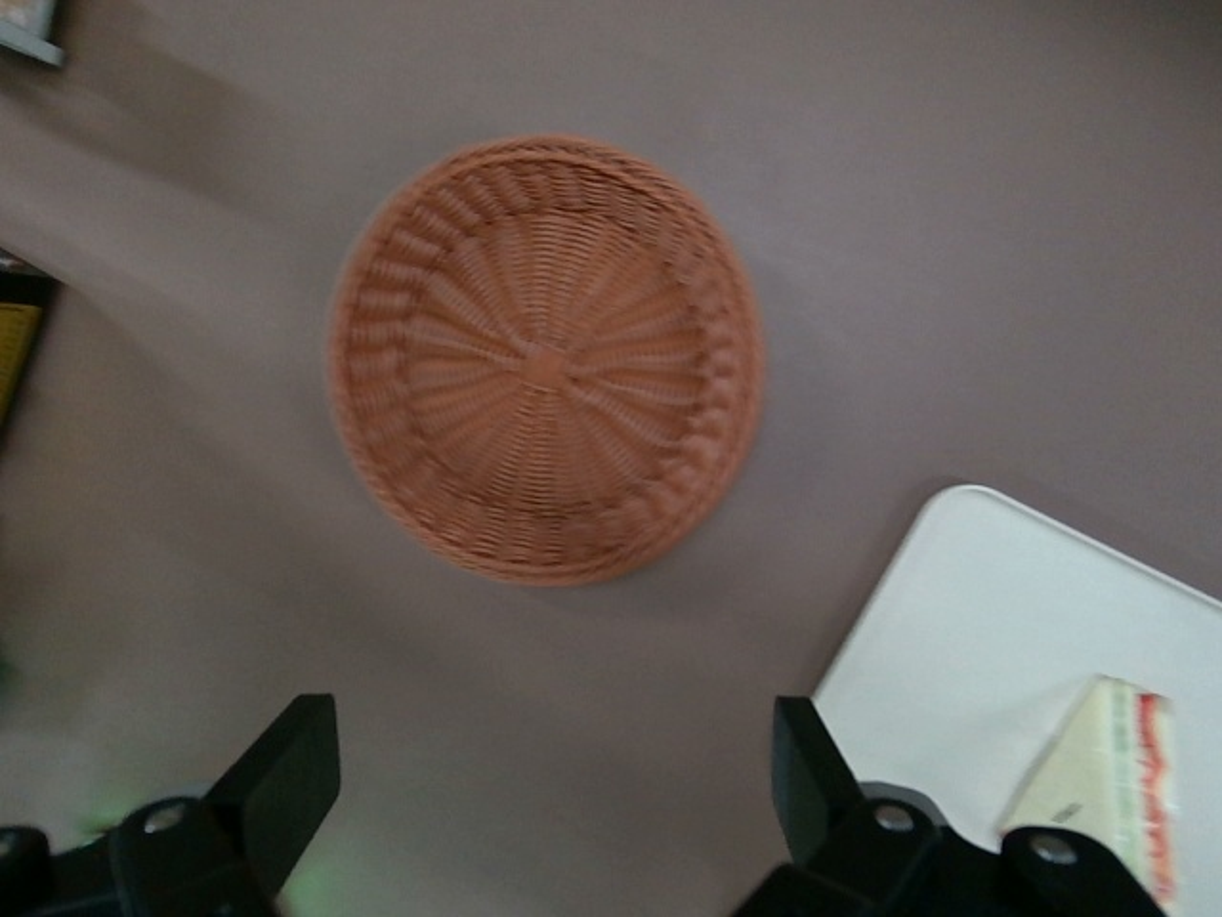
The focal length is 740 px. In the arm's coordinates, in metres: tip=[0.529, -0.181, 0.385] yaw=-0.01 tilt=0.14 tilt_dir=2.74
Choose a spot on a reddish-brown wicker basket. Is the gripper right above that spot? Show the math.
Reddish-brown wicker basket: at (548, 352)
Spot straight below the gripper: (663, 488)
Gap right in the picture ≈ -0.082 m
Gap up in the picture ≈ 0.093 m
Picture right, in the arm's axes = (cos(yaw), sin(yaw)) = (cos(-0.01), sin(-0.01)) = (1.000, -0.010)
Picture up, in the arm's axes = (-sin(yaw), cos(yaw)) = (0.010, 1.000)
Move = gap right · picture right + gap up · picture up = -0.082 · (1.000, -0.010) + 0.093 · (0.010, 1.000) = (-0.081, 0.094) m
Target = tip + move = (0.529, -0.181) + (-0.081, 0.094) = (0.448, -0.087) m
Distance to move = √((-0.081)² + 0.094²) = 0.124 m
Lined up (within 0.02 m)? 0.124 ≥ 0.02, so no
